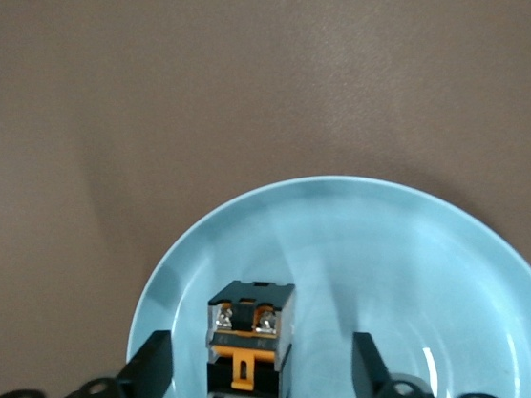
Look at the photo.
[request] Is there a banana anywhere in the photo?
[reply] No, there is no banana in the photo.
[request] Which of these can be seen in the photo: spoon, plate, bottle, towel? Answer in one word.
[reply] Plate
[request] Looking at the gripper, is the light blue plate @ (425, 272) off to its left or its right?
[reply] right
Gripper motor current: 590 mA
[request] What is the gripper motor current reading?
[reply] 590 mA
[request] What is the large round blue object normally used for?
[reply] Holding or serving food
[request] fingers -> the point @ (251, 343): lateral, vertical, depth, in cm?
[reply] left: 0.2; up: 1.7; back: 2.2
